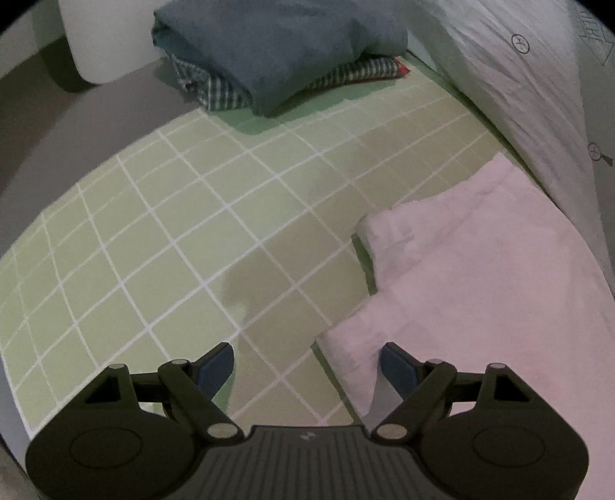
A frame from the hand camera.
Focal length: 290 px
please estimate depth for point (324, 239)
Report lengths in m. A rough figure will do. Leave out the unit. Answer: 0.22
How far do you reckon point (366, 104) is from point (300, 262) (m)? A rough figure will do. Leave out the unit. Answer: 0.23
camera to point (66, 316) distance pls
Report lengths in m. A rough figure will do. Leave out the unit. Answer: 0.16
